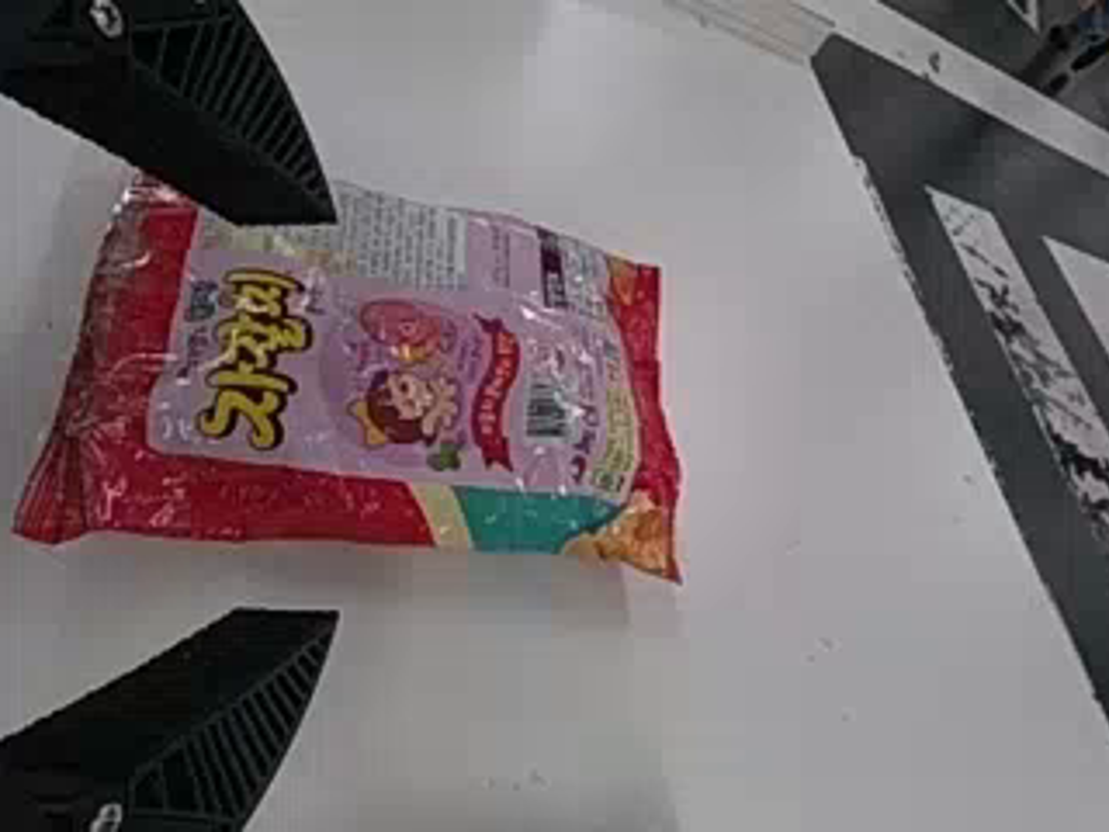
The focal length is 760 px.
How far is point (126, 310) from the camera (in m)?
0.251
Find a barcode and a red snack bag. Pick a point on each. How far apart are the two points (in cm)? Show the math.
Barcode: at (545, 407), depth: about 29.8 cm
Red snack bag: at (369, 379), depth: about 27.1 cm
Difference across the image: about 6.2 cm
Depth difference = 29.8 - 27.1 = 2.7 cm
Distance = sqrt(difference across the image^2 + depth difference^2) = sqrt(6.2^2 + 2.7^2) = 6.8 cm
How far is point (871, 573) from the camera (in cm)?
41.9
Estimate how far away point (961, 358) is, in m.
2.210
